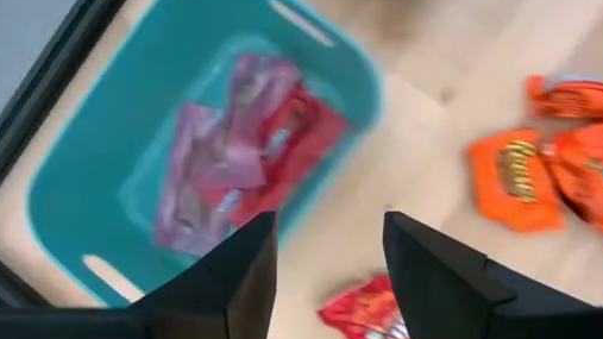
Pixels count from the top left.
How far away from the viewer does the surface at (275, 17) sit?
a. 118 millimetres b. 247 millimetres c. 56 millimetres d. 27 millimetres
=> b
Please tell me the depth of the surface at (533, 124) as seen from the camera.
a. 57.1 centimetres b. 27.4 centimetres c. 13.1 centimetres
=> b
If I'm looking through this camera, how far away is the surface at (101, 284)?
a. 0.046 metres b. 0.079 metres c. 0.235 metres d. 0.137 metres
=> c
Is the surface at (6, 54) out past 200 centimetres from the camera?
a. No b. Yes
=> a
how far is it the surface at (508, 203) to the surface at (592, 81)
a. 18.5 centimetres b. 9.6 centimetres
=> b
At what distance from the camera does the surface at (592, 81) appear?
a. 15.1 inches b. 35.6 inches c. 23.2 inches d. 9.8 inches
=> d
